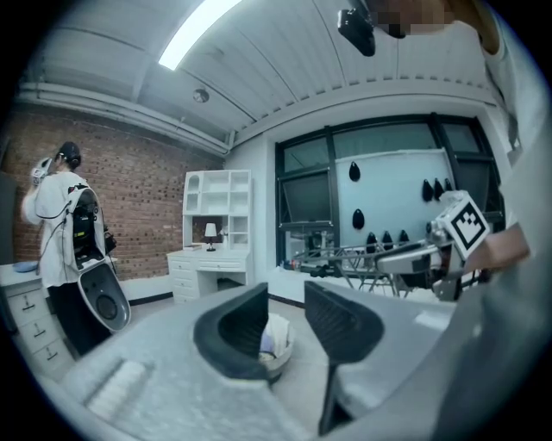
Question: quick check: point (x=304, y=206) or point (x=363, y=210) closer to cam?
Answer: point (x=363, y=210)

Question: What is the direct line distance between point (x=370, y=228) and point (x=209, y=141)? I need it in metres. Just the number.
Answer: 2.77

Question: how far between the basket near (x=274, y=340) and point (x=190, y=134)
I need it in metres. Just the number. Don't guess: give 'unknown' if it isn't shown.
Answer: 2.73

